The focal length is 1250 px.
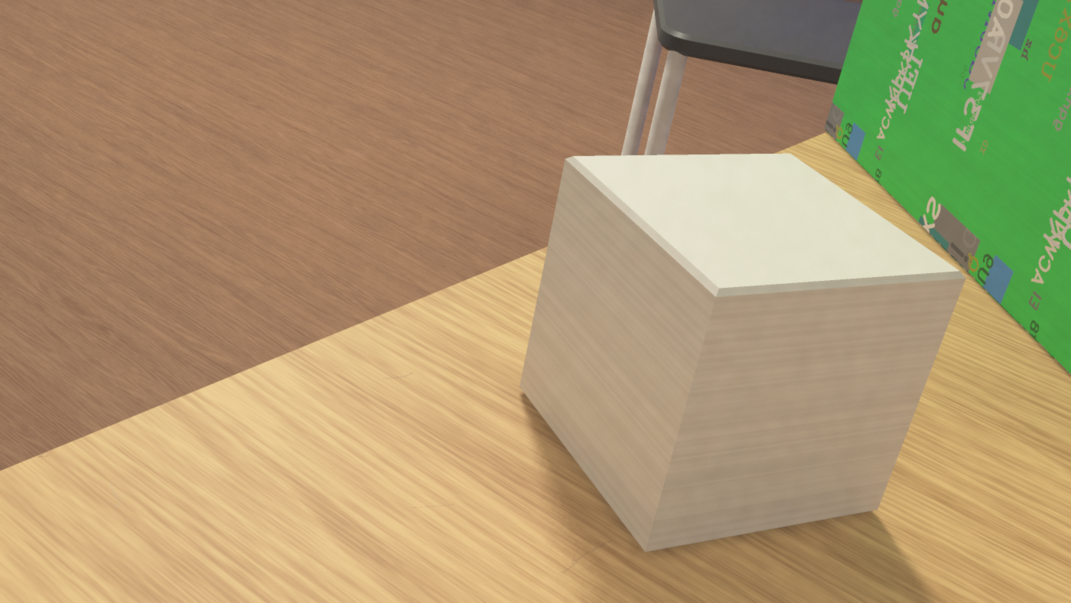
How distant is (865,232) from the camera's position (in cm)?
22.0

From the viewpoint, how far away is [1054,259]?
0.309m

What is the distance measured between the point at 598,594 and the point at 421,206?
6.553 feet

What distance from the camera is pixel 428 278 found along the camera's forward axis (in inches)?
76.69

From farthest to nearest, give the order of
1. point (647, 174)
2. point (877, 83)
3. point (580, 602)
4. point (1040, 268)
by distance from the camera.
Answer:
1. point (877, 83)
2. point (1040, 268)
3. point (647, 174)
4. point (580, 602)

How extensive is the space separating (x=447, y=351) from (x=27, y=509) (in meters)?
0.092

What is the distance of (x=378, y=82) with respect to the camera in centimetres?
270.5

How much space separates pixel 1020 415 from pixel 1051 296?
0.044 metres

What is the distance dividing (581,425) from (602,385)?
1.1 cm

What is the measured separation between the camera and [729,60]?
1727 millimetres

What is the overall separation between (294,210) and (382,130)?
0.440 meters

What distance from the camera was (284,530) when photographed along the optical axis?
202 mm

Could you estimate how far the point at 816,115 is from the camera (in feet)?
10.015

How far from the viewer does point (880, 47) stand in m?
0.401

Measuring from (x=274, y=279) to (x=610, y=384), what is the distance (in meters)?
1.688

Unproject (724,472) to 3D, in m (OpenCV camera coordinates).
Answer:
(0.032, 0.029, 0.210)

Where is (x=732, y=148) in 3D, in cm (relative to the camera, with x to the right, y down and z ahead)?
(43.3, -33.7, 273.6)

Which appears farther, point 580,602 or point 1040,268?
point 1040,268

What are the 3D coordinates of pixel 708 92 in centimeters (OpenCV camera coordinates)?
(42.7, -51.5, 306.8)

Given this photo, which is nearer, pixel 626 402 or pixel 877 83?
pixel 626 402

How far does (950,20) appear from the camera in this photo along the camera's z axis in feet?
1.188

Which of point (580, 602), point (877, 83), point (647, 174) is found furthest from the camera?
point (877, 83)
